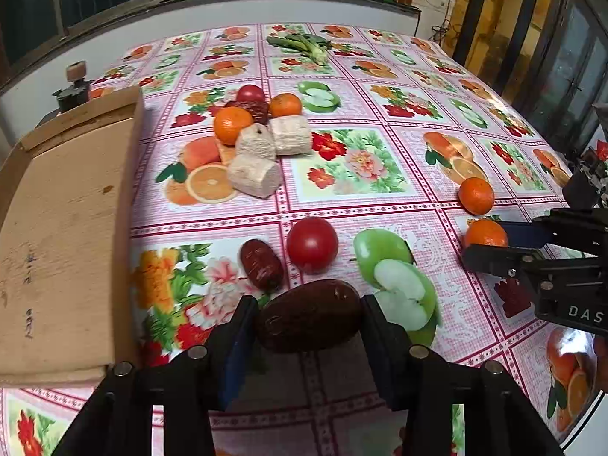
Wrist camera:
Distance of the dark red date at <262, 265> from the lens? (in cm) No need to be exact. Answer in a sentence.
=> As far as I can tell, the dark red date at <262, 265> is 14 cm from the camera.
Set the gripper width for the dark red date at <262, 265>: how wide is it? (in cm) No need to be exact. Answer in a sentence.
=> The width of the dark red date at <262, 265> is 2 cm.
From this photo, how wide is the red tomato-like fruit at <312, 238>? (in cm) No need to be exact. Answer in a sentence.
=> Side to side, the width of the red tomato-like fruit at <312, 238> is about 3 cm.
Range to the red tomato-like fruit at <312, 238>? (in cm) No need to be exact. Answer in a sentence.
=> The estimated depth of the red tomato-like fruit at <312, 238> from the camera is 14 cm.
